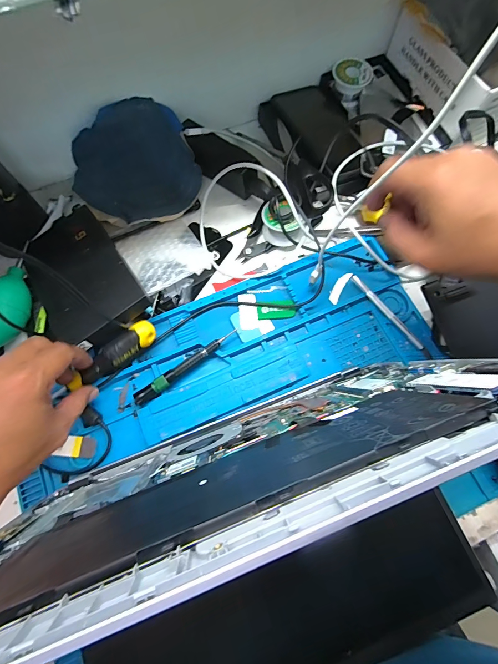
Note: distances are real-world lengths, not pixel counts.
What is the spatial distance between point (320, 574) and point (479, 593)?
0.153 metres

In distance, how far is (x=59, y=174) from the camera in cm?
43.9

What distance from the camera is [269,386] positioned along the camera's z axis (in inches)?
13.86

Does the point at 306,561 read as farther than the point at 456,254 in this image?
Yes

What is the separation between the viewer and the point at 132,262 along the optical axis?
0.396 metres

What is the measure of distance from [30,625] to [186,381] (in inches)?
10.09

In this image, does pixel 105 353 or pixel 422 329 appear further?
pixel 422 329

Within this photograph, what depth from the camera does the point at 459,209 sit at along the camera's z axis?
224 millimetres

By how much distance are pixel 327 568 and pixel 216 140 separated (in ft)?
1.742

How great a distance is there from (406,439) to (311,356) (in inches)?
9.28

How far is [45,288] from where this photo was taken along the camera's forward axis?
350 mm

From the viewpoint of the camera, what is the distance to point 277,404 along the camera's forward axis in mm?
330

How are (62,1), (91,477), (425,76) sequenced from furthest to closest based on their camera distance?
(425,76), (91,477), (62,1)

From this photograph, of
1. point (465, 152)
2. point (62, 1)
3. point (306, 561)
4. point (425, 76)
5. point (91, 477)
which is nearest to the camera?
point (62, 1)

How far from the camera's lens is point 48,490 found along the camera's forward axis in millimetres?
319

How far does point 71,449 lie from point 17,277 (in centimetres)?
20.5

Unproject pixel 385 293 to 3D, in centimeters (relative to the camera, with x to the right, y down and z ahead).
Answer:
(16.5, -4.6, 39.5)

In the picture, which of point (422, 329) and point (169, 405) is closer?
point (169, 405)

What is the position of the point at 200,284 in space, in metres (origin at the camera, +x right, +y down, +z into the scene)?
(-0.061, -0.059, 0.401)

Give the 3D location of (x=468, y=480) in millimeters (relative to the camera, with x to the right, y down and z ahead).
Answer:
(224, 152, 328)

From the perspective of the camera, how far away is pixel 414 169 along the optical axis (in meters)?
0.244

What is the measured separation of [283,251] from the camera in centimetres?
41.2

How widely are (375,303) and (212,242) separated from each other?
0.708 feet
